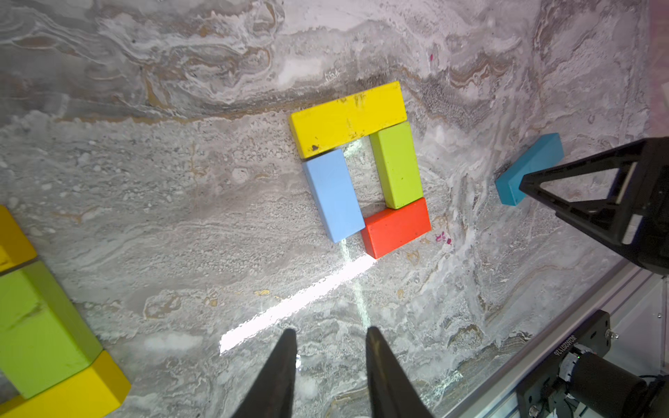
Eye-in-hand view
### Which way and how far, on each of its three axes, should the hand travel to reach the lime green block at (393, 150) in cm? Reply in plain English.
4.9 cm to the right, 4.1 cm up and 12.1 cm forward to reach the lime green block at (393, 150).

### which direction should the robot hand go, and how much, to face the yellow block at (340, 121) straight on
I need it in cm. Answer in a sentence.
You'd go 0.6 cm to the right and 6.3 cm up.

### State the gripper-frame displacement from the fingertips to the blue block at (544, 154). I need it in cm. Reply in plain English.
22.8 cm to the right, 2.1 cm up and 18.4 cm forward, relative to the hand.

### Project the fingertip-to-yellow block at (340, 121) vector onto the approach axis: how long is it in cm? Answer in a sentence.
It's 11.2 cm.

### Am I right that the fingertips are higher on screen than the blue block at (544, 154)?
No.

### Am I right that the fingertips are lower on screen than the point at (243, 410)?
No.

